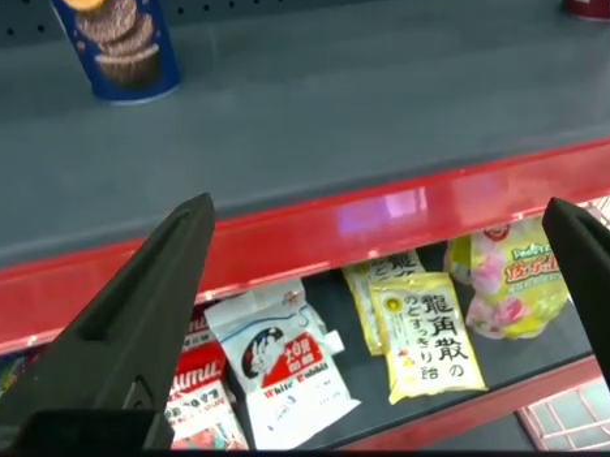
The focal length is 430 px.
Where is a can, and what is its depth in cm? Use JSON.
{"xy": [111, 18], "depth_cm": 27.1}
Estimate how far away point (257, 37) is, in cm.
39.9
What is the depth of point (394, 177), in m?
0.24
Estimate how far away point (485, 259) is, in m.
0.55
